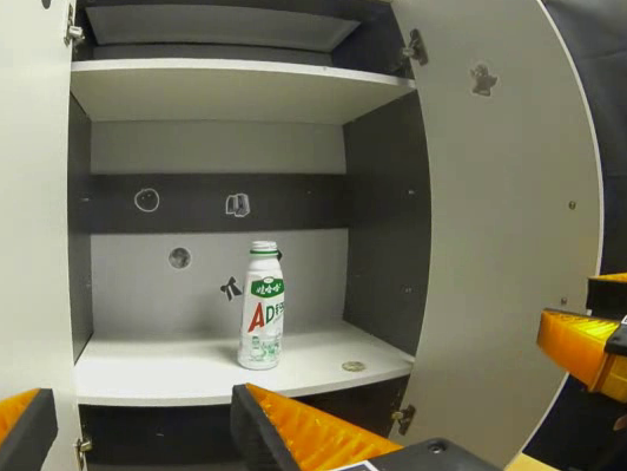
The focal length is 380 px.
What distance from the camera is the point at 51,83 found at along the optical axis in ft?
0.88

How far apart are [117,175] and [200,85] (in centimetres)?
27.3

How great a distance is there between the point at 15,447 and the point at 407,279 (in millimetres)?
610

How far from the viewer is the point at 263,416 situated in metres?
0.13

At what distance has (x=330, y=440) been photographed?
0.11 metres

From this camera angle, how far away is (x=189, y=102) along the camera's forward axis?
56.3cm

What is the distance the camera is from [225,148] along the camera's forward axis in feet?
2.33

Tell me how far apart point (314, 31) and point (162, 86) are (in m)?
0.36

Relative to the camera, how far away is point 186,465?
0.53 metres

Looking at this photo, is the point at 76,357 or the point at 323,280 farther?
the point at 323,280

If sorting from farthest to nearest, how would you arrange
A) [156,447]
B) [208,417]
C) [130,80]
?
1. [208,417]
2. [156,447]
3. [130,80]

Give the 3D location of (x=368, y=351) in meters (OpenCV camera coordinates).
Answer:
(0.111, 0.221, 0.635)

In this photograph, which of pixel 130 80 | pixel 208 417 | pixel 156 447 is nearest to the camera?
pixel 130 80

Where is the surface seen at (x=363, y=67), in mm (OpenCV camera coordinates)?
(128, -353, 676)

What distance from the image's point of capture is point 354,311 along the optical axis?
31.52 inches

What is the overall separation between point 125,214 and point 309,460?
0.65 m

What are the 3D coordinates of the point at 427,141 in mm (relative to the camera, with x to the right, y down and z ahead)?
(187, -152, 554)

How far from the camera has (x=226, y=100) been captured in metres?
0.58

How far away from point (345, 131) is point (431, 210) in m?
0.34

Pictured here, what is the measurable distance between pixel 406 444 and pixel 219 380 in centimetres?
34.5

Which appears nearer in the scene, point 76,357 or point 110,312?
point 76,357

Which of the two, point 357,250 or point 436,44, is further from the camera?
point 357,250

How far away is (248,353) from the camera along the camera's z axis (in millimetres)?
535
